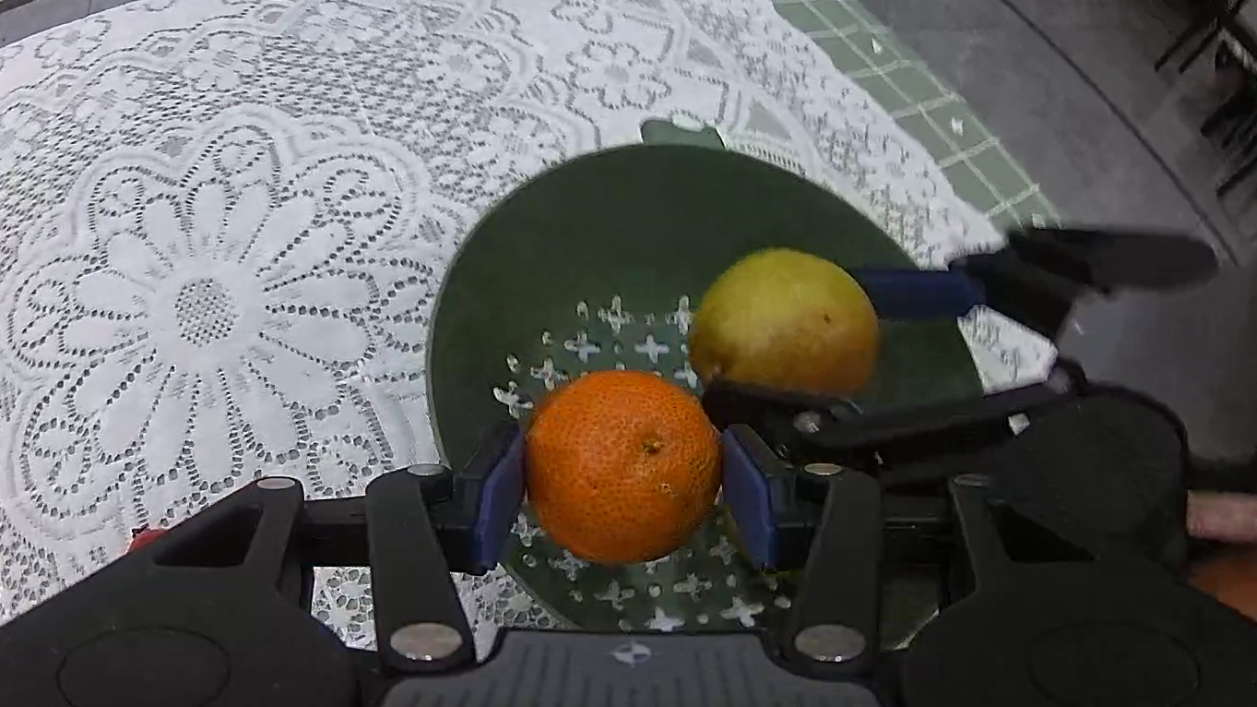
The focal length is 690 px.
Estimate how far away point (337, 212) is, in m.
0.307
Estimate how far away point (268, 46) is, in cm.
36.3
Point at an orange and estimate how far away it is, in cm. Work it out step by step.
Position in the image: (619, 450)
Endpoints: (622, 371), (622, 563)
Apparent size = 563 - 371 = 192 px
True size: about 4.2 cm
Depth = focal length * true size / apparent size = 690 * 4.2 / 192 = 15.1 cm
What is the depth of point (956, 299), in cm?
20.9
